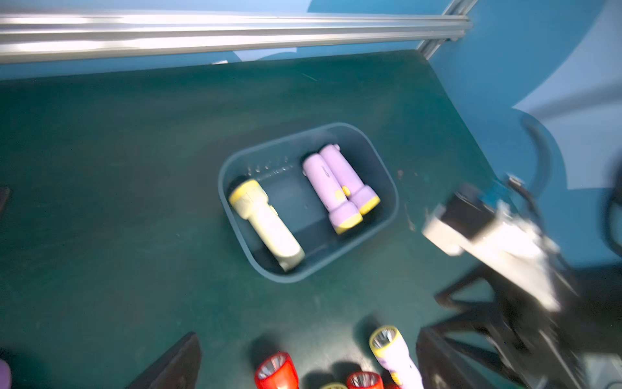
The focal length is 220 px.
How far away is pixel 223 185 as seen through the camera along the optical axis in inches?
10.06

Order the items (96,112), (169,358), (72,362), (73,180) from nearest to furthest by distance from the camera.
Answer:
(169,358), (72,362), (73,180), (96,112)

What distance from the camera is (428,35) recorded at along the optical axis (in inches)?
19.30

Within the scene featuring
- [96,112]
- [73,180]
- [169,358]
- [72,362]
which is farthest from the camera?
[96,112]

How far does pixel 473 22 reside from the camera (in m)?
0.527

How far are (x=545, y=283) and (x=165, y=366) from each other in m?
0.228

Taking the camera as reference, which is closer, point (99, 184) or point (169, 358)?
point (169, 358)

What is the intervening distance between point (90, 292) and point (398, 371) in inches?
14.75

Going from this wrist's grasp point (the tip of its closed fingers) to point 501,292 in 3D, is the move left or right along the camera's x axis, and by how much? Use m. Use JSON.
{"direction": "right", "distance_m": 0.154}

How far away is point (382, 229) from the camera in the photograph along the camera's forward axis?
14.96 inches

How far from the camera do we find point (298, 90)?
0.410m

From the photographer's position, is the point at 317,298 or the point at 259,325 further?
the point at 317,298

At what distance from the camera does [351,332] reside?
1.031ft

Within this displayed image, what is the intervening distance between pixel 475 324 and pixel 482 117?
0.565 metres

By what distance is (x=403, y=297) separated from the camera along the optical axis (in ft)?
1.172

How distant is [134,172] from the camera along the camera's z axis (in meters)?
0.281

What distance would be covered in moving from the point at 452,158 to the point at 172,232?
22.63 inches

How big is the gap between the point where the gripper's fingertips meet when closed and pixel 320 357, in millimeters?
240

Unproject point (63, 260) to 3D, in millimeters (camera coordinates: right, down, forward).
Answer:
(-264, 54, 234)

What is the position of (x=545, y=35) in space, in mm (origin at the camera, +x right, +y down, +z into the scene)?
(482, -328, 442)

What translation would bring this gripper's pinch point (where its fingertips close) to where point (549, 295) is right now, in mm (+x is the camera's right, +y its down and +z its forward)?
(169, 7, 55)

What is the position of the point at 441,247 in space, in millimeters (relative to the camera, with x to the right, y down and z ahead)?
(110, 31, 178)

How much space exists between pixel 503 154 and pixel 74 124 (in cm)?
81.6

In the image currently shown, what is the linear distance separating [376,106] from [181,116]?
37.4cm

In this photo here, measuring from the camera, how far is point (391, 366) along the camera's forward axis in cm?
28.2

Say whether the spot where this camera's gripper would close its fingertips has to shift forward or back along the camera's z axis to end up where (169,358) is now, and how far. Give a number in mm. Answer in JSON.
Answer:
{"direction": "back", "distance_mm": 23}

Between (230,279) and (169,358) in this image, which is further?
(230,279)
